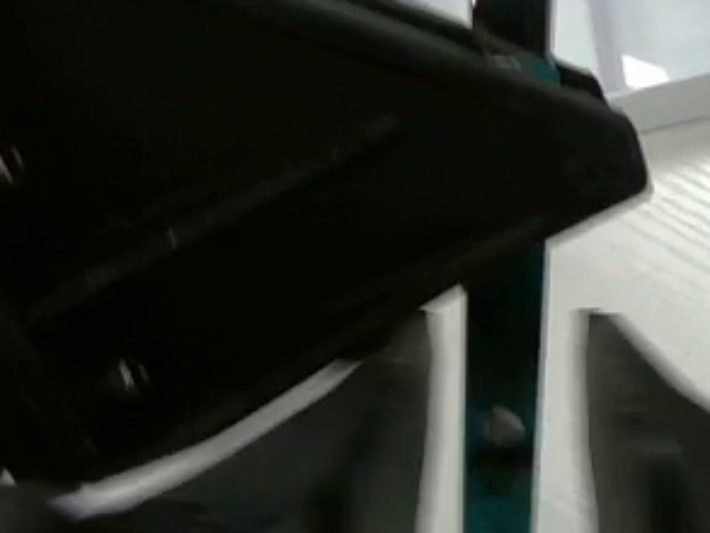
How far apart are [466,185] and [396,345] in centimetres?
2.3

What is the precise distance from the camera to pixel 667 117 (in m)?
0.345

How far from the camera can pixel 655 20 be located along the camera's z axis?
36.4cm

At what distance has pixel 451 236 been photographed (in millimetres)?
121

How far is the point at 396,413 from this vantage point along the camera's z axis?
110 mm

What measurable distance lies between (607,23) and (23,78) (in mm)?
313

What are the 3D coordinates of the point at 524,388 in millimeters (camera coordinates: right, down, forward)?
(25, 18, 137)

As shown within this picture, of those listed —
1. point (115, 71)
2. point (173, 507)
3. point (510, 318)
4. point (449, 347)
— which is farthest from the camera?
point (449, 347)

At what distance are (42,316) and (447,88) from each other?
0.171 feet

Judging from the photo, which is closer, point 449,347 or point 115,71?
point 115,71

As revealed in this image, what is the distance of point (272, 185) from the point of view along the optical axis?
0.114 metres

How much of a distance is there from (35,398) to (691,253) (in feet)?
0.912

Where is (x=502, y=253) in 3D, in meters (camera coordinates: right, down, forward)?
(0.019, -0.002, 0.123)

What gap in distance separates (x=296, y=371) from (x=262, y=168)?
0.088 ft

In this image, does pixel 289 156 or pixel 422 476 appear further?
pixel 422 476

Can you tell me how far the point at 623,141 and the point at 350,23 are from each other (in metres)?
0.040

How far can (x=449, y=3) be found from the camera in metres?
0.413

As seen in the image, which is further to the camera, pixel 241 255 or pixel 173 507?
pixel 241 255

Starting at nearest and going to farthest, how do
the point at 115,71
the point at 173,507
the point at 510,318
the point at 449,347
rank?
the point at 173,507 → the point at 115,71 → the point at 510,318 → the point at 449,347

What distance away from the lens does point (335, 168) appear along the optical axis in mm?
114

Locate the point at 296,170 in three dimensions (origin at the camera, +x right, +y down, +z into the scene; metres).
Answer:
(-0.007, -0.011, 0.113)

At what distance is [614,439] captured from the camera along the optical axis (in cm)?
9.7

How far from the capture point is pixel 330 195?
115 millimetres
